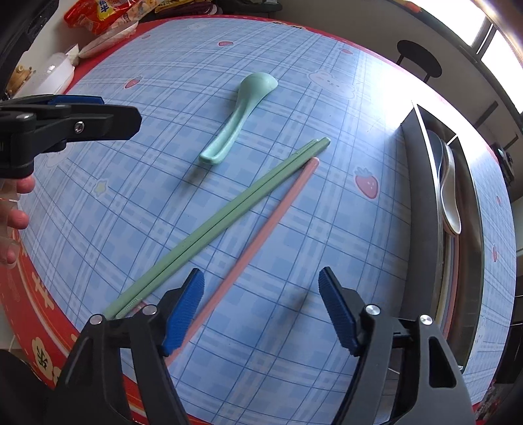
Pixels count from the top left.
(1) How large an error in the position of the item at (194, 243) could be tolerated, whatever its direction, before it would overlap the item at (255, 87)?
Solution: 0.025 metres
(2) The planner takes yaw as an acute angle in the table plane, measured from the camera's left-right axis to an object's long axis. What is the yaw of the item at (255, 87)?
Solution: 66°
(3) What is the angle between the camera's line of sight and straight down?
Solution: 21°
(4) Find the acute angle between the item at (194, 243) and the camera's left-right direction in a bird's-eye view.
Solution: 42°
